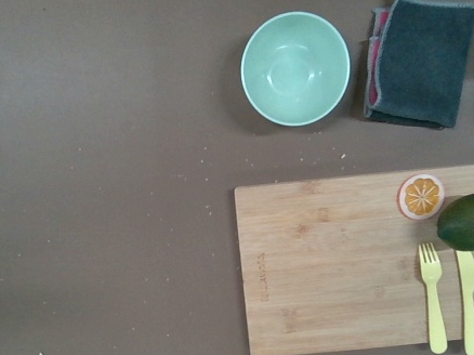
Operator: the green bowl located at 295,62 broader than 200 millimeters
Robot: no
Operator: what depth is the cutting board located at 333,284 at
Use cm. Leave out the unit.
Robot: 55.2
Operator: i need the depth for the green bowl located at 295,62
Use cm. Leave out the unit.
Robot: 49.3
